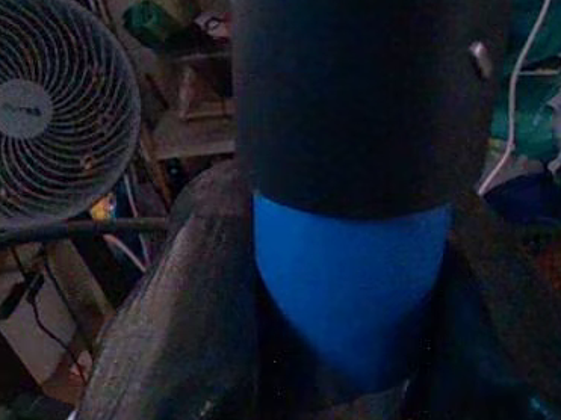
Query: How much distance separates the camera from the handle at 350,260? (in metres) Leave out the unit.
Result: 0.060
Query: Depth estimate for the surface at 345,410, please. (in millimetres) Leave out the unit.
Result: 72
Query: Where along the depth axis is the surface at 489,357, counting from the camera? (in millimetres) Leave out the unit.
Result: 60
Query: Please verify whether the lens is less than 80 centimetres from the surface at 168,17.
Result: Nope
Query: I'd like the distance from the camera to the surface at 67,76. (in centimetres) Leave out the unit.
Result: 71.5
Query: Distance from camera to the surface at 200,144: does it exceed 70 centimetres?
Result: Yep
